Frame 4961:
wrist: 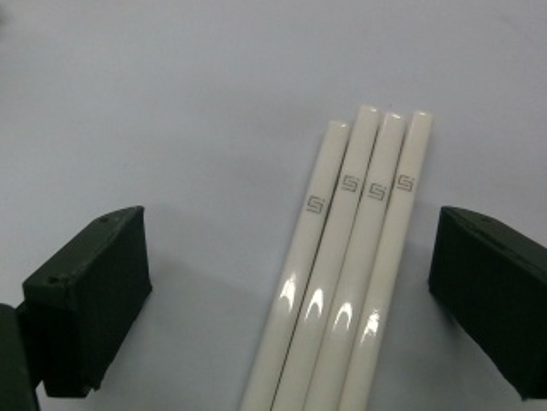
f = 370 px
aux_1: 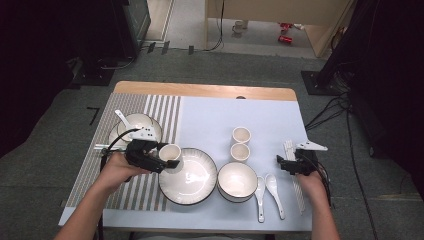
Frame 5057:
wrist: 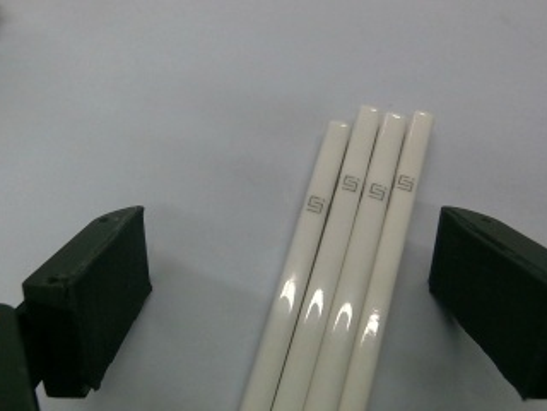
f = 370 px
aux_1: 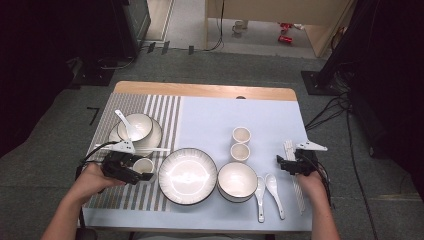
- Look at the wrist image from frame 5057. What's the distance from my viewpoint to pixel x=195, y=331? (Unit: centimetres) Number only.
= 9.5
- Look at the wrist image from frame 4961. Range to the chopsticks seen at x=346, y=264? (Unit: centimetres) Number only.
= 9.9
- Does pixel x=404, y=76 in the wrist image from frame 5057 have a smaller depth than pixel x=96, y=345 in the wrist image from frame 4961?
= no
